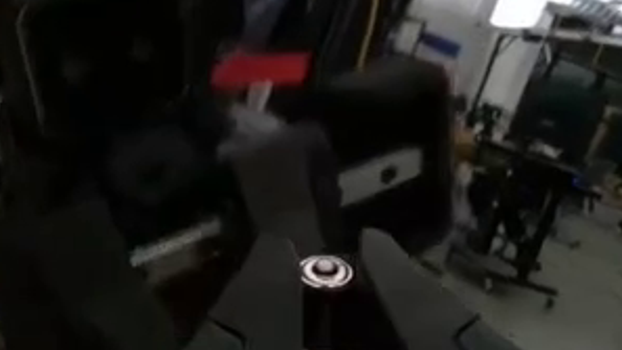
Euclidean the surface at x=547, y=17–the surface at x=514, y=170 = 1.35 m.
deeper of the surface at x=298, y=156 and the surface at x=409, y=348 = The surface at x=298, y=156.
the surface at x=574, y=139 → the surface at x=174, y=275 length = 5.18 m.
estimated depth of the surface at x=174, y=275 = 0.18 m.
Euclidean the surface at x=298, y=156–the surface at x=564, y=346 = 3.87 m.
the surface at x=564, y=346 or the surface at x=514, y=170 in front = The surface at x=564, y=346.
